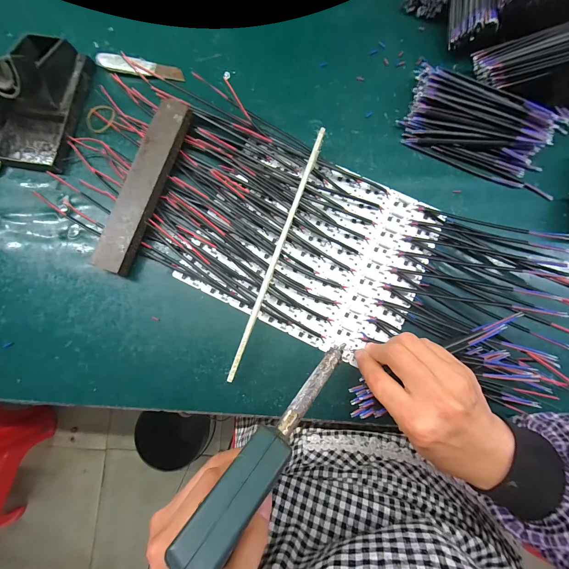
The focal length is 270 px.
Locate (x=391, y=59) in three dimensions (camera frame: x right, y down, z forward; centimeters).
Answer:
(13.3, -28.0, 33.1)

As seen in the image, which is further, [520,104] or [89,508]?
[89,508]

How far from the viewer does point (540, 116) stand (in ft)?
0.932

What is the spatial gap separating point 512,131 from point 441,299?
0.664 feet

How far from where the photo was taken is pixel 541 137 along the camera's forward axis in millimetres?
290

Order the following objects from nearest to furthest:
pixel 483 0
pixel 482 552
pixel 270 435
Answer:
pixel 270 435
pixel 482 552
pixel 483 0

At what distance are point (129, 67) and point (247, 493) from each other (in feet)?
1.477

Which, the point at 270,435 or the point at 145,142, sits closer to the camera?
the point at 270,435

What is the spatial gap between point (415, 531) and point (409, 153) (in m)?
0.363

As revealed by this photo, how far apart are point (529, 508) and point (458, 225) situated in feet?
0.831

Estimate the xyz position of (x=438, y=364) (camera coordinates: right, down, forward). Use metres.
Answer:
(0.119, 0.062, 0.206)

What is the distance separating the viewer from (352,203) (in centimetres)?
30.2

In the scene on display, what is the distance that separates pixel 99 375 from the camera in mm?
277

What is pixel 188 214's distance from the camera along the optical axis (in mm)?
294

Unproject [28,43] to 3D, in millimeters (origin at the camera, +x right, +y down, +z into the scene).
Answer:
(-291, -274, 302)

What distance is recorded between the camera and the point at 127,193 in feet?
0.946

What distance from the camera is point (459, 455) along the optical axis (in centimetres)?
19.1

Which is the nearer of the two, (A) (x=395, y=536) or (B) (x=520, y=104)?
(A) (x=395, y=536)

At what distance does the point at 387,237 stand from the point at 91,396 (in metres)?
0.355

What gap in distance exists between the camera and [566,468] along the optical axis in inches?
7.62

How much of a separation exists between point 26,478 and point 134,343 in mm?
1032

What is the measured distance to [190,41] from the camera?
0.328 meters

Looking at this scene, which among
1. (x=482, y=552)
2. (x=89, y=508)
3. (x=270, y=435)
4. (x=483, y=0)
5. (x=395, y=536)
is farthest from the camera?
(x=89, y=508)
